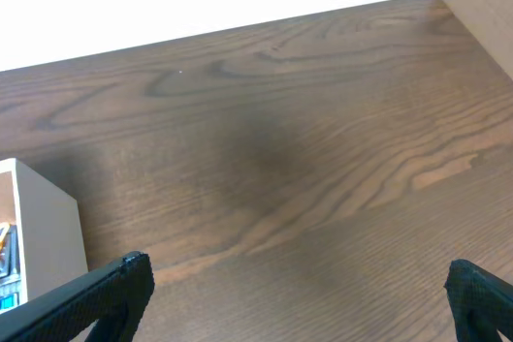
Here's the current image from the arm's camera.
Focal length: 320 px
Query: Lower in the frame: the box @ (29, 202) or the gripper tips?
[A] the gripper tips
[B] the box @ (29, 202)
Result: A
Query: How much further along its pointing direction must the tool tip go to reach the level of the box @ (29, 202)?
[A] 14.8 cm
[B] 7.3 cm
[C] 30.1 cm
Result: A
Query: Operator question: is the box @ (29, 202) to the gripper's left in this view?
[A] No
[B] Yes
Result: B
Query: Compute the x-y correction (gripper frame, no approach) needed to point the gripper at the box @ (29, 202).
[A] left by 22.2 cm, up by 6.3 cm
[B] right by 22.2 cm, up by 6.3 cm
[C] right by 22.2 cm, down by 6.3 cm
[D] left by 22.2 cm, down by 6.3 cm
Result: D
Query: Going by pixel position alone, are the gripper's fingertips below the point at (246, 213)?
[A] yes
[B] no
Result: A
